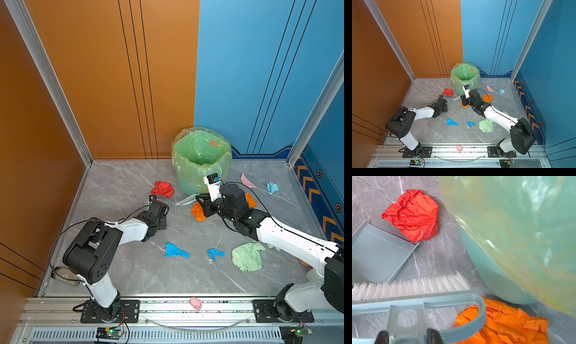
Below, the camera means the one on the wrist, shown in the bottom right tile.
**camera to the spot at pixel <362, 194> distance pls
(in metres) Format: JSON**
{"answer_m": 0.420}

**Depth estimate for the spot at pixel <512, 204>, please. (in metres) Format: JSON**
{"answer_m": 0.084}

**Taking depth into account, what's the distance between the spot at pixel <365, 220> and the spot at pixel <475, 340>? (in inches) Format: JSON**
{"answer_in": 11.1}

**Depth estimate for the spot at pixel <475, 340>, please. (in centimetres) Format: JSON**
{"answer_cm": 27.8}

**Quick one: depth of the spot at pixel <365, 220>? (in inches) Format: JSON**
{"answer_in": 15.1}

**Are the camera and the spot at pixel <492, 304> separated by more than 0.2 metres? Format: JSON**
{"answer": true}

